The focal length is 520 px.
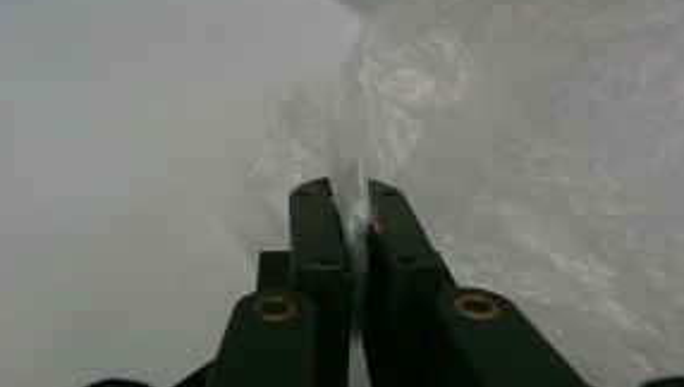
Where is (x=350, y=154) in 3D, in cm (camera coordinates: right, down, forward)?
(0.2, -1.1, 14.2)

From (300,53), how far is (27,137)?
96 mm

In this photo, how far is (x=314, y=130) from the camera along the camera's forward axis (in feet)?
0.505

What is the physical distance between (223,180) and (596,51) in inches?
4.77

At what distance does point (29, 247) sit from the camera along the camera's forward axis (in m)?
0.142

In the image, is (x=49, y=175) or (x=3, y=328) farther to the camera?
(x=49, y=175)

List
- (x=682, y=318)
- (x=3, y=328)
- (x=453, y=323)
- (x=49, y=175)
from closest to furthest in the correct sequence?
(x=453, y=323) → (x=682, y=318) → (x=3, y=328) → (x=49, y=175)

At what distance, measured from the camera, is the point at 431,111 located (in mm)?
155

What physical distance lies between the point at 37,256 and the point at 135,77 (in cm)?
7.0

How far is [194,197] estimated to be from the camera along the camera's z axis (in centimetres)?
14.8

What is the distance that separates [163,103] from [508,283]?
119mm

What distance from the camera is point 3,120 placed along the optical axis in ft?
0.552

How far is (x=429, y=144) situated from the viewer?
14.4 cm

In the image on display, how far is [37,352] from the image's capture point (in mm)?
126

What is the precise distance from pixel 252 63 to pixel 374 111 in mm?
49

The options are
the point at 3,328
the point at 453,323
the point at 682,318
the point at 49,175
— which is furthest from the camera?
the point at 49,175

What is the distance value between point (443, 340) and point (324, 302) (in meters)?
0.019

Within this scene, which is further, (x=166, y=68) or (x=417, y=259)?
(x=166, y=68)

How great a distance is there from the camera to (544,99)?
0.503ft

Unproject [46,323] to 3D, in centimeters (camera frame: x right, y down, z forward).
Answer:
(-7.8, 3.4, 13.0)

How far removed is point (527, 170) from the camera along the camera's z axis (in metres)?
0.131

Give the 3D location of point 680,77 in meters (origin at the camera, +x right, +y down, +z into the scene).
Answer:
(0.095, -0.033, 0.154)

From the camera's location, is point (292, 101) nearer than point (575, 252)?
No
